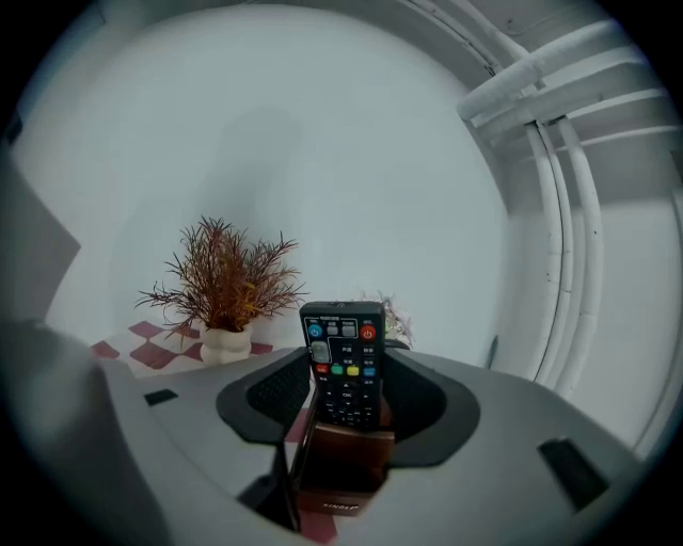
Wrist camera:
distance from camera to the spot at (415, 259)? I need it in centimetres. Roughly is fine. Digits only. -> 49
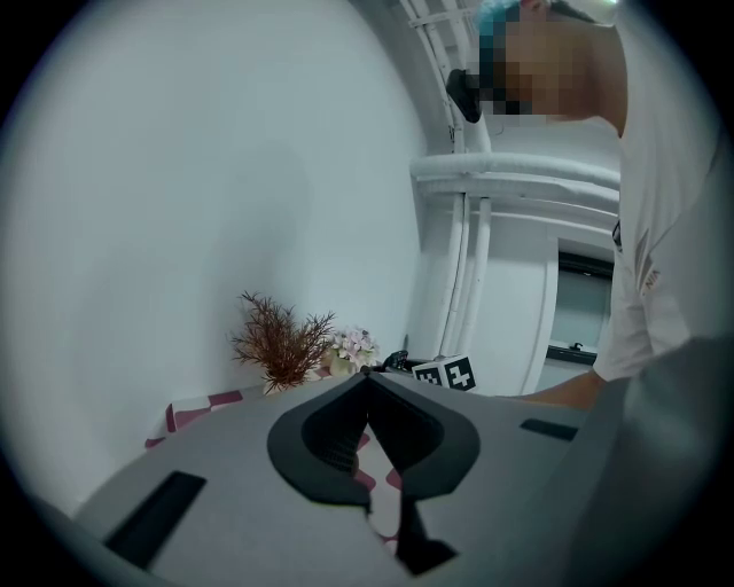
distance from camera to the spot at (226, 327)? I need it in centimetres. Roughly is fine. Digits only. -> 34
